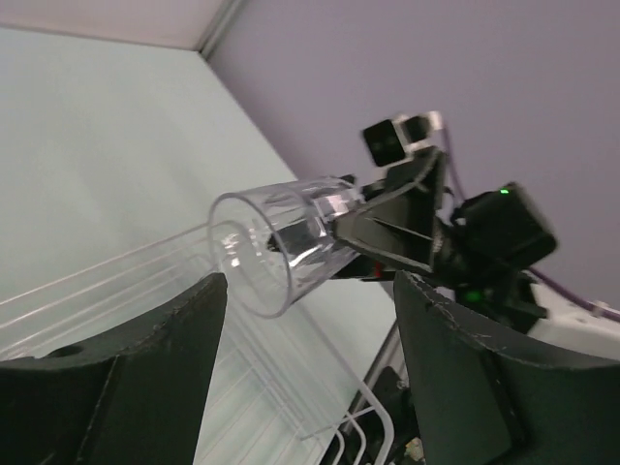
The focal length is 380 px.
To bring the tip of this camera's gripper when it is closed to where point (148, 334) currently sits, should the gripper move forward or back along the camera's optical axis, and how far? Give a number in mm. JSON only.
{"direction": "back", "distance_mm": 64}

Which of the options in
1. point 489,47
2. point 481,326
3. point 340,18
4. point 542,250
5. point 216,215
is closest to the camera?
point 481,326

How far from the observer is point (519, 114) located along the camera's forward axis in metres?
0.641

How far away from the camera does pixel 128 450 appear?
0.244 ft

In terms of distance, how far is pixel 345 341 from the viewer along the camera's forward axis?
62.0 centimetres

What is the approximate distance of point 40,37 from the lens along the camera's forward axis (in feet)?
1.763

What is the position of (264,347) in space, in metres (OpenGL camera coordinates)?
(-0.064, -0.149, -0.503)

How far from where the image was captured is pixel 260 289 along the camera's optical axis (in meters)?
0.259

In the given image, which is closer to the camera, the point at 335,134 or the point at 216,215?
the point at 216,215

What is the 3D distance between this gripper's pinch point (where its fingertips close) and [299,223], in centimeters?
8.4

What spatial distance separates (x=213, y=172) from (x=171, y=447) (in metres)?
0.571

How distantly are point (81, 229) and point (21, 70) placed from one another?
0.245m

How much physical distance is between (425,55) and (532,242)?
1.583 ft

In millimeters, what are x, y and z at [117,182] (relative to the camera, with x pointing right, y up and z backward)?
(-254, 69, -488)

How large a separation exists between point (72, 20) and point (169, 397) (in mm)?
713

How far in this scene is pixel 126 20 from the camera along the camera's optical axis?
0.657m

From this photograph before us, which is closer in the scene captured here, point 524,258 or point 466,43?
point 524,258

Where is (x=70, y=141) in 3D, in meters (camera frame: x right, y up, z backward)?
(-0.307, 0.118, -0.473)

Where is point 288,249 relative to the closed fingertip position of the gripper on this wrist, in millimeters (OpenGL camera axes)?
(-13, 10, -68)

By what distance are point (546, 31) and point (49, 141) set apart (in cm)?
72.8

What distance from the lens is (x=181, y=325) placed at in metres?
0.100

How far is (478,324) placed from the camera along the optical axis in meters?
0.091

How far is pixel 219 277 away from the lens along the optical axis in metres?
0.141

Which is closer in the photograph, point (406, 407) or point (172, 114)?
point (406, 407)

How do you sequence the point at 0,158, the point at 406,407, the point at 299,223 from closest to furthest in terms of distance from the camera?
the point at 299,223 → the point at 0,158 → the point at 406,407

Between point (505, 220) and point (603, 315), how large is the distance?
6.45 inches

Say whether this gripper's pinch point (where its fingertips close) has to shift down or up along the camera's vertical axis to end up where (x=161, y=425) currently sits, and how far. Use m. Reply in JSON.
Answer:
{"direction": "down", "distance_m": 0.027}
